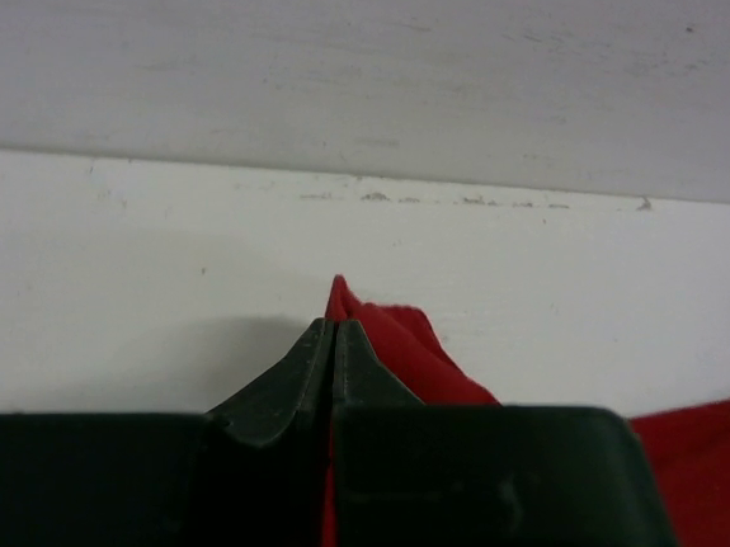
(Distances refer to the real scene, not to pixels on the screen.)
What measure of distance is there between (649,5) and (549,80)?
0.182 feet

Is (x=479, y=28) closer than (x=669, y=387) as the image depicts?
Yes

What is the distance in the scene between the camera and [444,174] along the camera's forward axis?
0.35 meters

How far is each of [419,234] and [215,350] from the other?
15.0cm

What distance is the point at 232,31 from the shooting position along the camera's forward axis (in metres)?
0.23

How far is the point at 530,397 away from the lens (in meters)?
0.30

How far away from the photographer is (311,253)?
0.30 m

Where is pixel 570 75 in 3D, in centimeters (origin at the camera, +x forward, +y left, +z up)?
(27.8, -11.5, 11.0)

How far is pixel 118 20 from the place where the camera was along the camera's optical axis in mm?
216

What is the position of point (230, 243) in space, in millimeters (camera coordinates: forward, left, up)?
(291, 79, 18)

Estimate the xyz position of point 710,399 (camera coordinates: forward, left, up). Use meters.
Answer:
(0.339, -0.236, -0.086)

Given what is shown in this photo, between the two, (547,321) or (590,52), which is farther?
(547,321)

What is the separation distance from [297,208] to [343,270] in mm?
50

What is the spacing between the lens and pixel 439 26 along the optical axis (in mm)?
239

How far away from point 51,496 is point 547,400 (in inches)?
12.28

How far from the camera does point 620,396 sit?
321 mm

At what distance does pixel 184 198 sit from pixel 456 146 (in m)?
0.17

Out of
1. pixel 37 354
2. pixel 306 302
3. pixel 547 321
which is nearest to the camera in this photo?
pixel 37 354

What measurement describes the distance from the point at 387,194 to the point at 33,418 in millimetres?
312

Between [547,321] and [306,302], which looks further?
[547,321]

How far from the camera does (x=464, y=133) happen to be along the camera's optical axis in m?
0.31

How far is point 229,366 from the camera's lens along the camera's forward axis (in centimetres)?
26.2

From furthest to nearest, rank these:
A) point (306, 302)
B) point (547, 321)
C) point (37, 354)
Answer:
point (547, 321) → point (306, 302) → point (37, 354)
